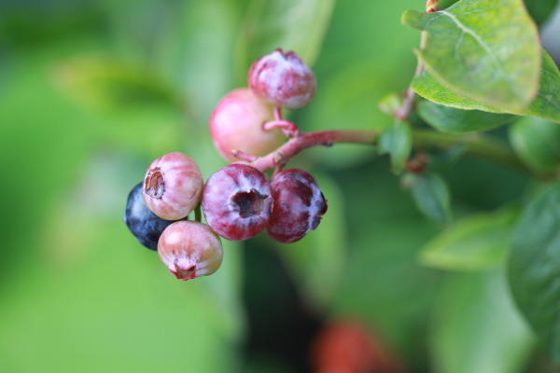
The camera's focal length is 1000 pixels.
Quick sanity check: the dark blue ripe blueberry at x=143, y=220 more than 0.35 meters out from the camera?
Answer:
No
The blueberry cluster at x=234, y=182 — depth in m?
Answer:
Approximately 0.151 meters.
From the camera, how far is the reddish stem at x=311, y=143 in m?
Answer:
Approximately 0.165 meters.
